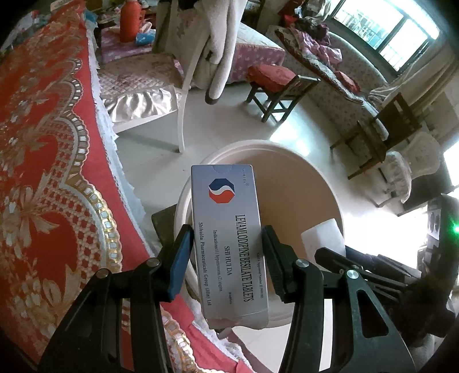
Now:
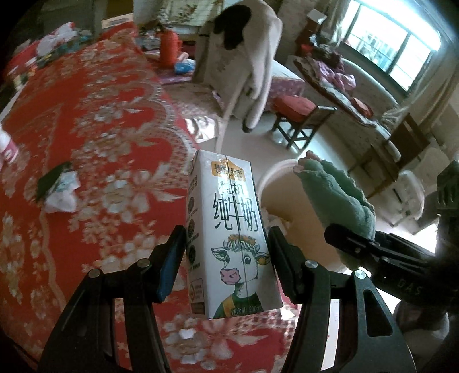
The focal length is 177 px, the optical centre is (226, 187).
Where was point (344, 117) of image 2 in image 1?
[328, 90]
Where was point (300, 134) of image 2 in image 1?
[278, 105]
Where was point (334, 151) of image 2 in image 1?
[316, 125]
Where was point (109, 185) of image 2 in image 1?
[6, 209]
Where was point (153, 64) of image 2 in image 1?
[116, 38]
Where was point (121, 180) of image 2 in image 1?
[12, 203]
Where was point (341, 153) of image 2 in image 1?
[324, 127]
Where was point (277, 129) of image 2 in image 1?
[252, 100]
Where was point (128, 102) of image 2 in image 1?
[41, 91]
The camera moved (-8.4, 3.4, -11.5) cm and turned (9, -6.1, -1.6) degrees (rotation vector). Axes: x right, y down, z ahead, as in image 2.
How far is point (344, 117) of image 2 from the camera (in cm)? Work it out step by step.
Match in image 1: (328, 90)
Lens distortion: too large to triangulate
Estimated depth ≈ 163.4 cm
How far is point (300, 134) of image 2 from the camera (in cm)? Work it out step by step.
Match in image 1: (278, 105)
Lens distortion: too large to triangulate
Estimated depth ≈ 152.2 cm
